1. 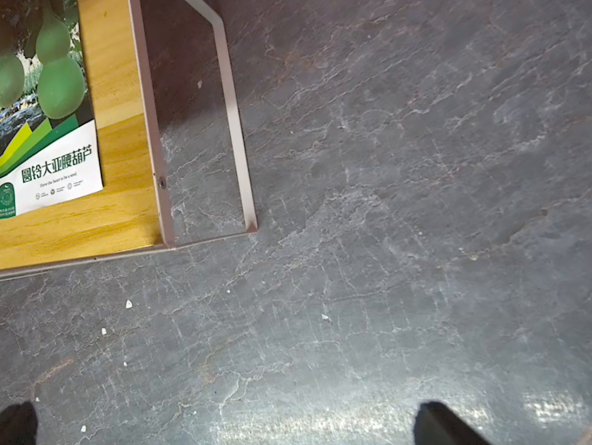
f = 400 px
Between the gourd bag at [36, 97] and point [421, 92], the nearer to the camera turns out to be the gourd bag at [36, 97].
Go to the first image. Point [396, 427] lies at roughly 37.0 centimetres from the camera.
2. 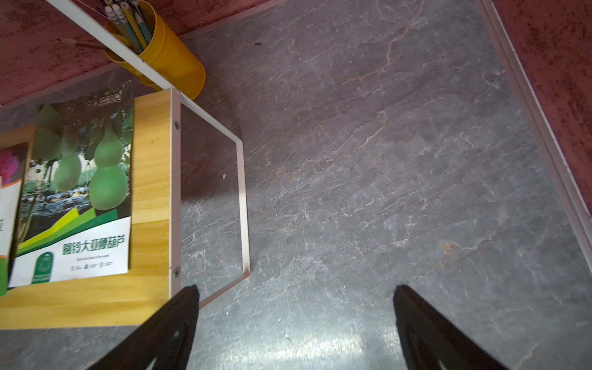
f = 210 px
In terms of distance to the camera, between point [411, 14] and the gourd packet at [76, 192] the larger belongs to point [411, 14].
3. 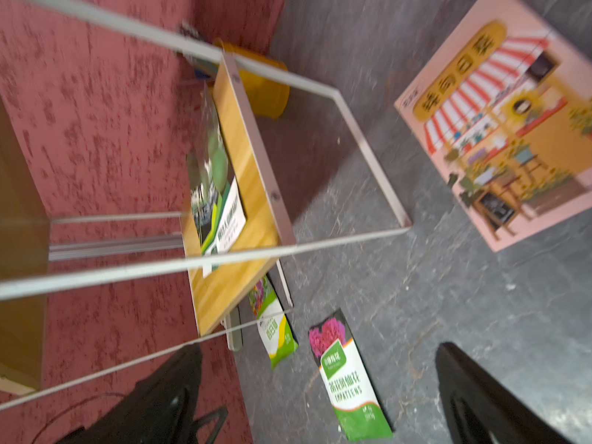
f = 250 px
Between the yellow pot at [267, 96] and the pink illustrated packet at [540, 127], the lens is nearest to the pink illustrated packet.
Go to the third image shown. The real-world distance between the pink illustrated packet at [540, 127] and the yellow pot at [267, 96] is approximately 36.9 centimetres.
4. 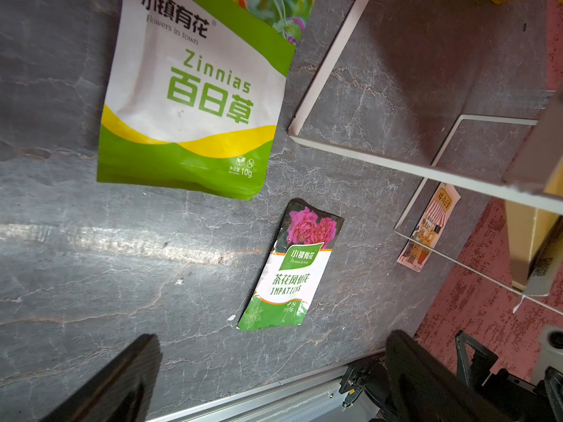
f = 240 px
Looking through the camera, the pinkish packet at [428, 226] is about 47.9 centimetres away.
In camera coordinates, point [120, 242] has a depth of 16.2 centimetres.
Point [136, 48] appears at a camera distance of 12.4 centimetres.
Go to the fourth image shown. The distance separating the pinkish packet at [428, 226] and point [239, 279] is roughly 41.0 centimetres.
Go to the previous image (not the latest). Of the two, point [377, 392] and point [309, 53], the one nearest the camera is point [377, 392].
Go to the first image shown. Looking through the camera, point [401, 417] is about 36.9 centimetres away.
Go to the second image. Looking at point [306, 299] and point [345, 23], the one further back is point [345, 23].
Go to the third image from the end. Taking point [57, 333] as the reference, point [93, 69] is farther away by 11.0 centimetres.
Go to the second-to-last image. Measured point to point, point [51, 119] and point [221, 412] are 58.5 centimetres apart.
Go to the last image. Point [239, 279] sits 24.0 centimetres from the camera.
